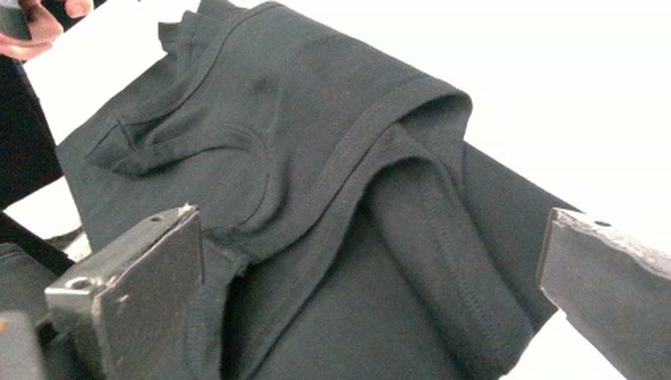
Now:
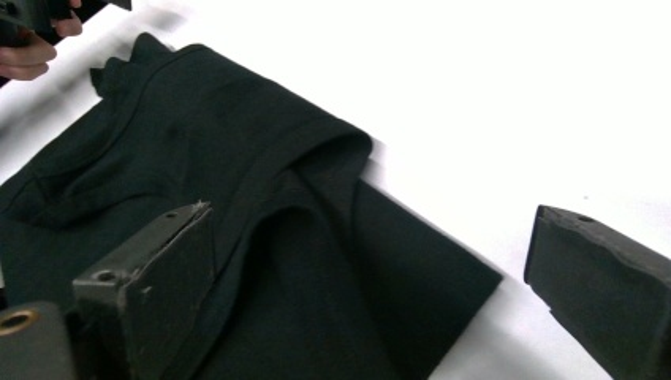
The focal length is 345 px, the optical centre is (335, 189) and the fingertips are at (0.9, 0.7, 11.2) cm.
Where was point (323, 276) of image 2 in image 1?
[436, 227]
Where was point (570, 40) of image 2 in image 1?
out of view
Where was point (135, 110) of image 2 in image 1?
[214, 62]
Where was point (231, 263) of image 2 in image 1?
[328, 215]
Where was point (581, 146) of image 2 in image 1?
out of view
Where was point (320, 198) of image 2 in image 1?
[432, 153]
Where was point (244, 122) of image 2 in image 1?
[343, 77]
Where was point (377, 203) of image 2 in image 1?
[484, 162]
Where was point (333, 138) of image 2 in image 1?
[439, 97]
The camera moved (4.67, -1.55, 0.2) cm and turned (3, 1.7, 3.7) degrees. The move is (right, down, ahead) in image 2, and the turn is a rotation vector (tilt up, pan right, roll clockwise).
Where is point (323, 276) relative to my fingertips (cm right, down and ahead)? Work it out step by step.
Match in image 1: (436, 227)
Lens distortion: small
Without the rotation = (436, 227) rotated by (-3, -1.7, -3.7) degrees = (428, 239)
Disparity in x = 428 - 323 = 105 px
Pixels from centre = 428 - 335 = 93 px
Depth = (focal length × move right - pixels from centre × move ahead) / disparity = (345 × 4.67 - 93 × 0.2) / 105 = (1611.15 - 18.6) / 105 = 1592.55 / 105 = 15.2 cm
Right of the camera = (x - centre x) × depth / focal length = (323 - 335) × 15.2 / 345 = -0.5 cm
Down from the camera = (y - centre y) × depth / focal length = (276 - 189) × 15.2 / 345 = 3.8 cm
From the fingertips = (right, down, depth) - fingertips = (-0.5, 3.8, 15.2) - (0.9, 0.7, 11.2) = (-1.4, 3.1, 4.0) cm
Between the fingers? no
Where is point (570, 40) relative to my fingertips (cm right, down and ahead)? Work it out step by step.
Match in image 1: out of view, so can't triangulate
Depth by eye ≈ 18.8 cm
Right of the camera ≈ 13.0 cm
Down from the camera ≈ -8.2 cm
From the fingertips = (right, down, depth) - fingertips = (13.0, -8.2, 18.8) - (0.9, 0.7, 11.2) = (12.1, -8.9, 7.6) cm
Between the fingers? no
